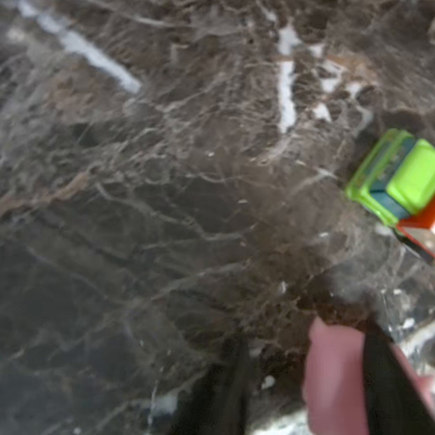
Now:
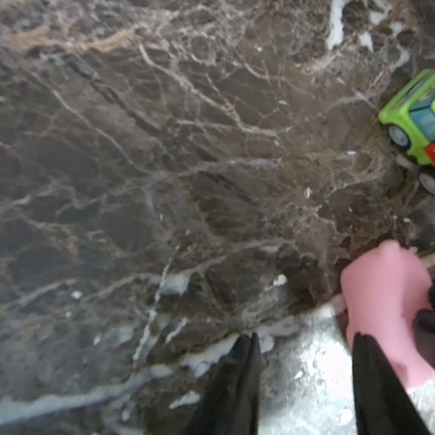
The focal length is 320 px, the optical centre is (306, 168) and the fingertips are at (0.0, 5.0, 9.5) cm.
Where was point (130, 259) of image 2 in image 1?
[119, 389]
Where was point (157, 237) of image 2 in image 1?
[141, 363]
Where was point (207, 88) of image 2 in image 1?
[166, 208]
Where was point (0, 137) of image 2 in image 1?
out of view
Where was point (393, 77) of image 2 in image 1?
[357, 142]
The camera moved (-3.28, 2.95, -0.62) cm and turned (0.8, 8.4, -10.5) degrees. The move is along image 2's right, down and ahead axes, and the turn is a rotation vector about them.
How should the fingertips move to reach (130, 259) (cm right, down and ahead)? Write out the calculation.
In image 1: (119, 389)
Lens distortion: small
Without the rotation = (119, 389) rotated by (-0.8, -8.4, 10.5) degrees = (3, 375)
Parallax in x = 3 - 130 = -127 px
Pixels from centre = 3 - 306 = -303 px
Depth = (focal length * move right - pixels from centre * move ahead) / parallax = (320 * (-3.28) - (-303) * (-0.62)) / (-127) = (-1049.6 - 187.86) / (-127) = -1237.46 / (-127) = 9.7 cm
Right of the camera ~ -5.4 cm
Down from the camera ~ 2.6 cm
From the fingertips = (right, down, depth) - fingertips = (-5.4, 2.6, 9.7) - (0.0, 5.0, 9.5) = (-5.4, -2.4, 0.2) cm
Between the fingers? no
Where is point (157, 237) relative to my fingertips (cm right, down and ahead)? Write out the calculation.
In image 1: (141, 363)
Lens distortion: small
Without the rotation = (141, 363) rotated by (-0.8, -8.4, 10.5) degrees = (36, 348)
Parallax in x = 36 - 157 = -121 px
Pixels from centre = 36 - 306 = -270 px
Depth = (focal length * move right - pixels from centre * move ahead) / parallax = (320 * (-3.28) - (-270) * (-0.62)) / (-121) = (-1049.6 - 167.4) / (-121) = -1217 / (-121) = 10.1 cm
Right of the camera ~ -4.7 cm
Down from the camera ~ 2.0 cm
From the fingertips = (right, down, depth) - fingertips = (-4.7, 2.0, 10.1) - (0.0, 5.0, 9.5) = (-4.7, -3.0, 0.6) cm
Between the fingers? no
